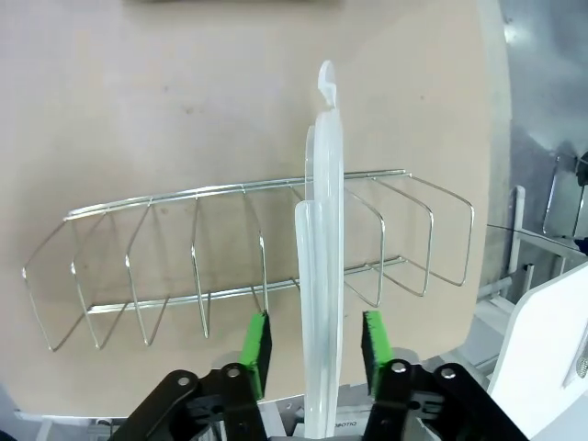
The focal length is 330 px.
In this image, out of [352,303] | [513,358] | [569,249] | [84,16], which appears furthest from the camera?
[569,249]

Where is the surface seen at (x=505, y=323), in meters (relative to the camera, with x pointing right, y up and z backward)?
(1.087, -0.488, -1.412)

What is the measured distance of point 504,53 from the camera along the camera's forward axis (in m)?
1.24

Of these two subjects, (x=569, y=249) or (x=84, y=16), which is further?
(x=569, y=249)

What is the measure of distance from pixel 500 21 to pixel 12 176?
1892 millimetres

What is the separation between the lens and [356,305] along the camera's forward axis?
320 millimetres

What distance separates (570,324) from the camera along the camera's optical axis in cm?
48.2

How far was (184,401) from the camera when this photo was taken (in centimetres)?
8.7

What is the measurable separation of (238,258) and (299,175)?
3.40 inches

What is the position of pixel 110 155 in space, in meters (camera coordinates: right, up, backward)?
(-0.145, 0.058, -0.232)

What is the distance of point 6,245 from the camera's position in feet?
0.73

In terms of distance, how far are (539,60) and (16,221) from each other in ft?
6.98

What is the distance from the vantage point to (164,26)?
214mm

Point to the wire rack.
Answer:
(184, 266)

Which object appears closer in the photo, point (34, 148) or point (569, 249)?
point (34, 148)

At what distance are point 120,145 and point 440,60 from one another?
0.989 ft

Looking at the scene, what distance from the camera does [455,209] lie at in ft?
1.06

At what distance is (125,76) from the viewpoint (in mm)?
218
